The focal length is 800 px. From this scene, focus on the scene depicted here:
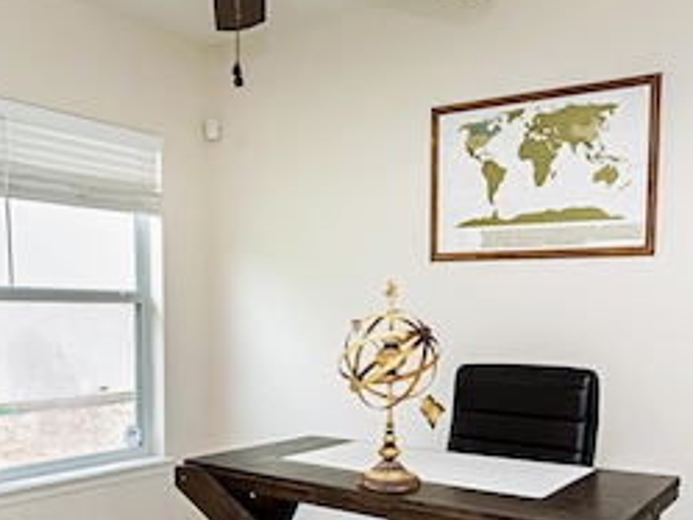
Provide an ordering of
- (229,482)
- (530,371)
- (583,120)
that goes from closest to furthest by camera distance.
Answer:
(229,482)
(530,371)
(583,120)

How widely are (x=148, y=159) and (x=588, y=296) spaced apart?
2.13 meters

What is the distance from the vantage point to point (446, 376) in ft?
11.0

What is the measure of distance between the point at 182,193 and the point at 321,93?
0.85m

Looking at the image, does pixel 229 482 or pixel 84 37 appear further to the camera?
pixel 84 37

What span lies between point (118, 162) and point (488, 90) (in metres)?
1.69

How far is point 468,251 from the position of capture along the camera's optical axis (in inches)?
131

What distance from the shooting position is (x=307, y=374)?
379 cm

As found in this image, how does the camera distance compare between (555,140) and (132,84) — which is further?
(132,84)

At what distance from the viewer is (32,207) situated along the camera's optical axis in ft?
11.3

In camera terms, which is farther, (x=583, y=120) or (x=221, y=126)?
(x=221, y=126)

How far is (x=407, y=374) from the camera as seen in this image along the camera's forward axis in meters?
2.08

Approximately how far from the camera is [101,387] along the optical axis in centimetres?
369

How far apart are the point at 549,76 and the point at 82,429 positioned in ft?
8.27

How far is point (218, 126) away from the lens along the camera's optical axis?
4175 millimetres

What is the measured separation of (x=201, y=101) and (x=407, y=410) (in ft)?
6.31

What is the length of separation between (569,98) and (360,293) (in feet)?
3.90

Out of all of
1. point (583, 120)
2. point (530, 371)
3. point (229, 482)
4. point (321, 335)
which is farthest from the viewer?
point (321, 335)

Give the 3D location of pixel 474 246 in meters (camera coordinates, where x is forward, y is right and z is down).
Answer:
(3.32, 0.53, -0.04)

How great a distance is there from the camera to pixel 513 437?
255cm

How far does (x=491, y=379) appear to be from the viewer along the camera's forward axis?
105 inches

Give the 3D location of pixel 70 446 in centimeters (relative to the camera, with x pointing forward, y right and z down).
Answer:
(354, -126, 86)

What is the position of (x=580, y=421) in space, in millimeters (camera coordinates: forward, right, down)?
(2423, 726, 509)
